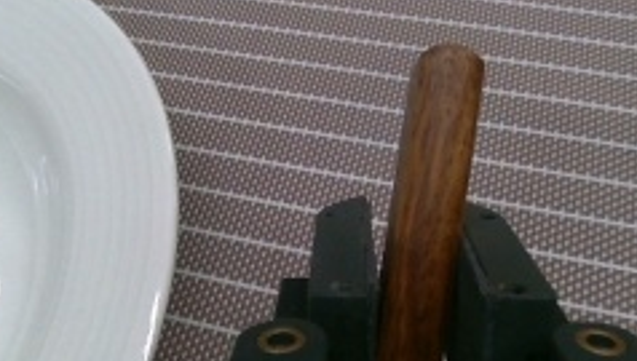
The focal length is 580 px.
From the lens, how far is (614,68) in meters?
0.18

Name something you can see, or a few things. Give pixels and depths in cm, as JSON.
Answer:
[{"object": "striped placemat", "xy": [576, 97], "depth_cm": 17.3}, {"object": "utensil", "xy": [432, 204], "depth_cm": 8.3}]

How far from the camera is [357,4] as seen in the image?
0.665 ft

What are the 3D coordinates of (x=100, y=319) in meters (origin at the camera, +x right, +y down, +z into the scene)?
(-0.046, 0.030, 0.124)

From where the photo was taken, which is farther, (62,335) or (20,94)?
(20,94)

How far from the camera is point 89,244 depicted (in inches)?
5.34

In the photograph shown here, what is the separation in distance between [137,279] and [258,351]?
66 millimetres

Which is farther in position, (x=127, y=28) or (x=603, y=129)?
(x=127, y=28)

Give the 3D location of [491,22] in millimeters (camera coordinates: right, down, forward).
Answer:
(57, -52, 192)

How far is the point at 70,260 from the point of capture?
0.446 feet

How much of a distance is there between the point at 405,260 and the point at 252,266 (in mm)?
82

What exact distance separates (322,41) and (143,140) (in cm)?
7.8

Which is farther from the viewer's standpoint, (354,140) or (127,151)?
(354,140)

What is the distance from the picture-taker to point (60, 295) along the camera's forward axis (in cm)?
13.3

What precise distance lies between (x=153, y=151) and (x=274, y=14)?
0.09 meters

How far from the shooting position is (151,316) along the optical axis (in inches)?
4.69

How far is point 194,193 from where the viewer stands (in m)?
0.17

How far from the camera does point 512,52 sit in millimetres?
184
